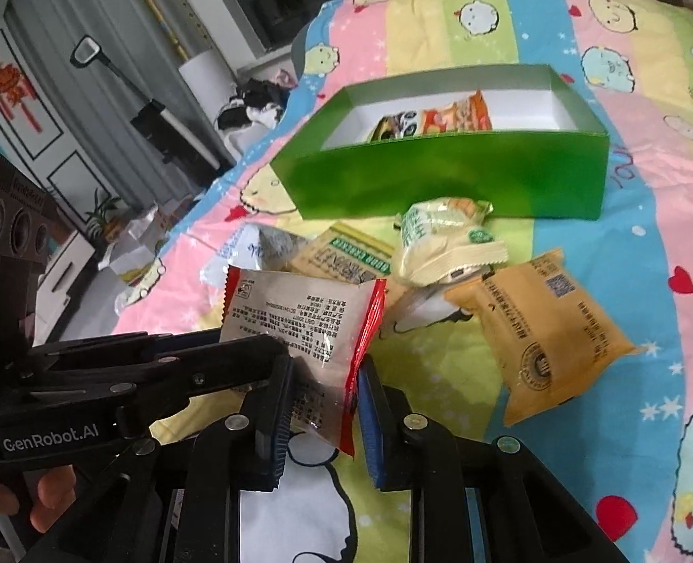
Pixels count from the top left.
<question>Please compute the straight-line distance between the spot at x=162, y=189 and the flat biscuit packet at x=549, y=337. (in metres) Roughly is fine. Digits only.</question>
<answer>2.13</answer>
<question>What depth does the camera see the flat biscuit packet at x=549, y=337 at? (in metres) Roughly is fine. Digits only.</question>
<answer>0.11</answer>
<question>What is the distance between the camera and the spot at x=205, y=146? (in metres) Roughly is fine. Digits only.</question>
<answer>1.22</answer>
